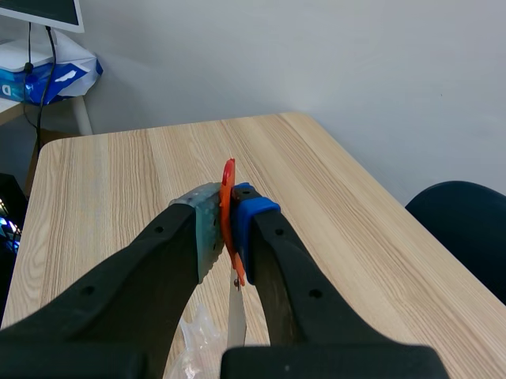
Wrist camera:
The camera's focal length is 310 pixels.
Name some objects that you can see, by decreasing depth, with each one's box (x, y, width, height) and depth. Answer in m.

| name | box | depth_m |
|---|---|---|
| blue wet wipes pack | [0, 60, 103, 45] | 0.685 |
| dark chair | [406, 182, 100, 122] | 0.486 |
| clear plastic bag | [164, 304, 63, 75] | 0.277 |

